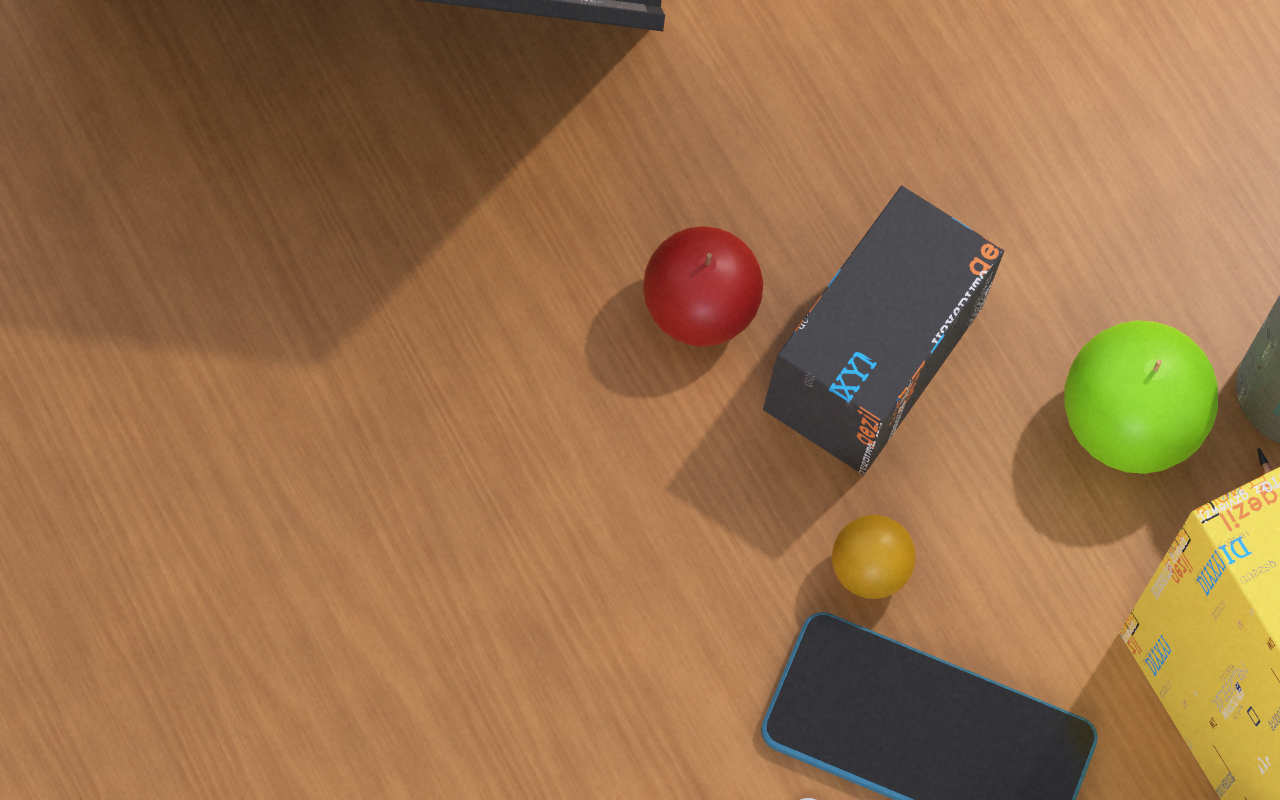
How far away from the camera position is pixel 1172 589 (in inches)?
67.71

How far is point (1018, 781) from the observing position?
69.88 inches

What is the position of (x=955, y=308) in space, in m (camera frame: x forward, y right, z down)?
(1.799, 0.161, -0.047)

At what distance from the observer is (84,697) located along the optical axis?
5.799ft

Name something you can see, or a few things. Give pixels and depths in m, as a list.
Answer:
- box (882, 329): 1.792 m

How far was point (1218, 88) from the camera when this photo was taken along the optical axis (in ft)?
6.375

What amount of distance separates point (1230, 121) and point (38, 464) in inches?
26.44

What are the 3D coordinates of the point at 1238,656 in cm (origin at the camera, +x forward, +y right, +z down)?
(167.8, 28.5, 12.2)

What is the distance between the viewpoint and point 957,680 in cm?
179.3

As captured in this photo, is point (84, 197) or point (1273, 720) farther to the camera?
point (84, 197)

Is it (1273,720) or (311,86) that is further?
(311,86)

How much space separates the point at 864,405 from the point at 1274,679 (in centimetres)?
25.7

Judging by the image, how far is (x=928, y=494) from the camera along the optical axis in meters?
1.840

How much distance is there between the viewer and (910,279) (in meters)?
1.804

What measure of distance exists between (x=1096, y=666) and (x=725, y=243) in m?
0.290

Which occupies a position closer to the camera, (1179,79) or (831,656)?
(831,656)

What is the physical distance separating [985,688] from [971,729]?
23 millimetres

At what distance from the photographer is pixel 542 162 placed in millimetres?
1898
